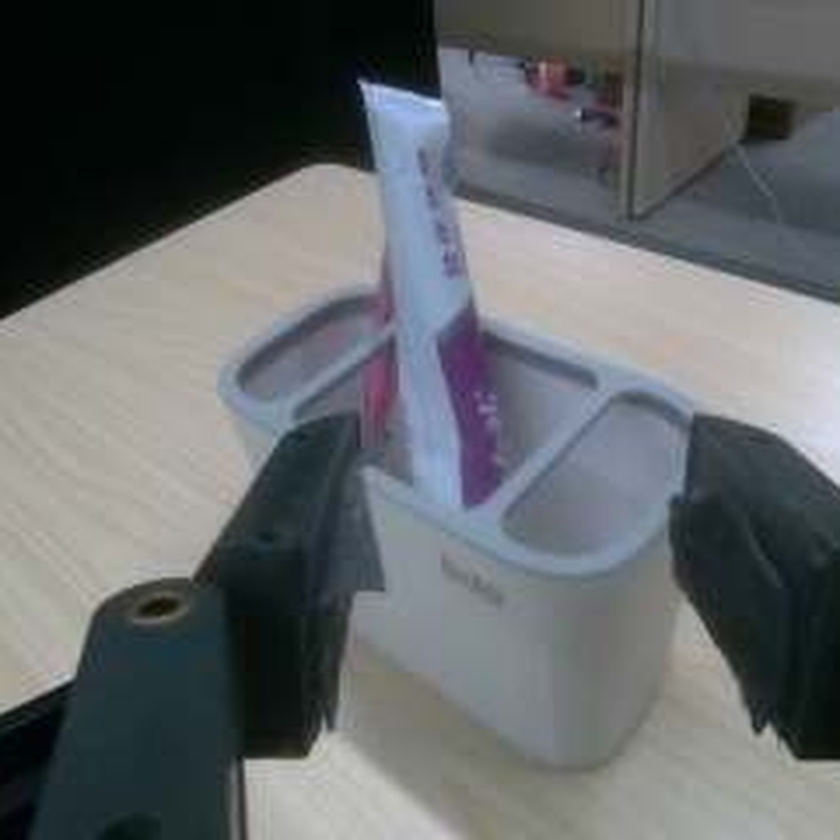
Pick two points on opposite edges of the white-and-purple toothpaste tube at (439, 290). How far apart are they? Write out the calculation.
Actual size ≈ 2.3 cm
Opposite edges: (397, 298), (469, 286)
Apparent size = sqrt((469 - 397)^2 + (298 - 286)^2) = 73 px
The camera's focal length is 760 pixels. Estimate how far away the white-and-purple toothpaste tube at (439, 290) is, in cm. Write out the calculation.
Depth = focal length * actual size / apparent size = 760 * 2.3 / 73 = 23.9 cm
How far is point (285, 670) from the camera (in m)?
0.072
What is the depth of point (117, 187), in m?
0.746
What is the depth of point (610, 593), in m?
0.183
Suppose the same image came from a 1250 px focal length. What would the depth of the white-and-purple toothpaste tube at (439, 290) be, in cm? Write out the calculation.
Depth = focal length * actual size / apparent size = 1250 * 2.3 / 73 = 39.4 cm
